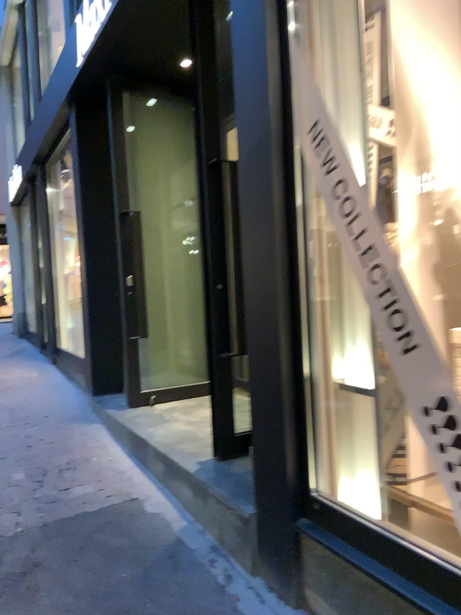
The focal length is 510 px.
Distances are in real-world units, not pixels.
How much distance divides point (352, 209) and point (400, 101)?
1187mm

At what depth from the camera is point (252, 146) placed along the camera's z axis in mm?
1926

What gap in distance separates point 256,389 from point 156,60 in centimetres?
285

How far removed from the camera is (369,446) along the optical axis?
119 inches

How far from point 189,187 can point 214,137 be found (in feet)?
6.43

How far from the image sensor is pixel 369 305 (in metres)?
1.50

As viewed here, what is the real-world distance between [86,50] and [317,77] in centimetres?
228

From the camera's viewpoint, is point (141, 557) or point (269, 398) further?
point (141, 557)

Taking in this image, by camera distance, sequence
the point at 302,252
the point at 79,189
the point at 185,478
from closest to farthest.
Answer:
the point at 302,252, the point at 185,478, the point at 79,189

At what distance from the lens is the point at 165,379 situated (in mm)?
4359

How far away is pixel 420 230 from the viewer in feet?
7.15

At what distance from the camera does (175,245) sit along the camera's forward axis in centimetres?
436

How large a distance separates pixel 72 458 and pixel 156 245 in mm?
1851

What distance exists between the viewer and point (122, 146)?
13.2 feet

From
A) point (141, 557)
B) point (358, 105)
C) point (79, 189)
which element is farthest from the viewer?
point (79, 189)

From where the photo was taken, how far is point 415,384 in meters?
1.37

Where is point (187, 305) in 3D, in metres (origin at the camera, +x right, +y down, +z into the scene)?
(-0.36, 0.04, 4.34)

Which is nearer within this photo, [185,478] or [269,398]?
[269,398]

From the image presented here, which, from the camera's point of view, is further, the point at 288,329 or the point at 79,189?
the point at 79,189

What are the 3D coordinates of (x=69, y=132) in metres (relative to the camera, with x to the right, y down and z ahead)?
(-1.56, -1.64, 4.99)

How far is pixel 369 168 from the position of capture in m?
2.38

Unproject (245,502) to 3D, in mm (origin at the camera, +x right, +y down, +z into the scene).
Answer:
(63, 814, 2072)

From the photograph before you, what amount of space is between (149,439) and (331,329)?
5.57 ft
